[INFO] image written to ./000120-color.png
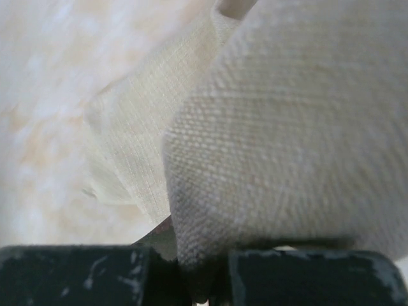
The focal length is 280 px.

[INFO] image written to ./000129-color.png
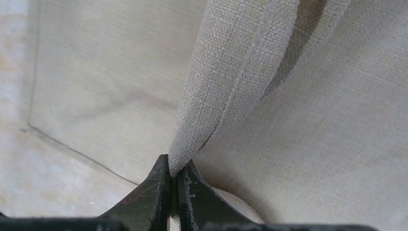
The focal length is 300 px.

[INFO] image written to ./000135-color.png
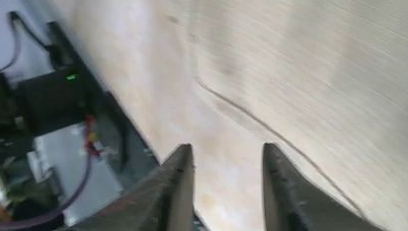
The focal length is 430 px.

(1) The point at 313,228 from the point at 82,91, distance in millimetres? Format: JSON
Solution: {"answer_mm": 422}
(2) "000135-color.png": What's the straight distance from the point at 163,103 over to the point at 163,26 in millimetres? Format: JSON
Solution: {"answer_mm": 69}
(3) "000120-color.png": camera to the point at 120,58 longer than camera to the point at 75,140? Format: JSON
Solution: {"answer": false}
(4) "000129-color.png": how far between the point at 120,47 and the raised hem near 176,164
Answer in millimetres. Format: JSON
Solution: {"answer_mm": 133}
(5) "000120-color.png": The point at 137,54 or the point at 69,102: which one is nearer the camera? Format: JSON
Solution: {"answer": "point at 137,54"}
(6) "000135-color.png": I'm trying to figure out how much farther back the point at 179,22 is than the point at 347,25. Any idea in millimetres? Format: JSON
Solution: {"answer_mm": 111}
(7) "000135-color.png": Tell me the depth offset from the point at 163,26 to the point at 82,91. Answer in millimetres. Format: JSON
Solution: {"answer_mm": 180}
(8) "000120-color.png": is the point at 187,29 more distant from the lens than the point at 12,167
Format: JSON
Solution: {"answer": false}
